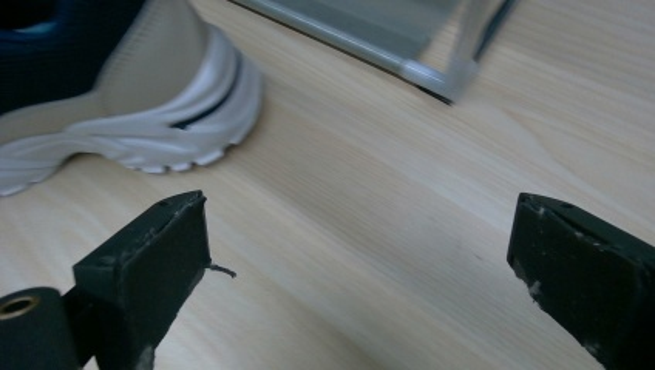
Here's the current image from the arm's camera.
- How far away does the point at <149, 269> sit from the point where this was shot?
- 0.065 metres
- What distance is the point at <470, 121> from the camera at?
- 0.192 metres
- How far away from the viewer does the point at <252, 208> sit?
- 0.171 metres
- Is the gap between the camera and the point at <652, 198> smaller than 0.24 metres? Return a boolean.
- True
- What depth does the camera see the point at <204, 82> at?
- 0.153 metres
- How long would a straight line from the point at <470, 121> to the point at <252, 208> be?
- 0.131 metres
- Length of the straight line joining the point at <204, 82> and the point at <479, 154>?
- 0.145 metres
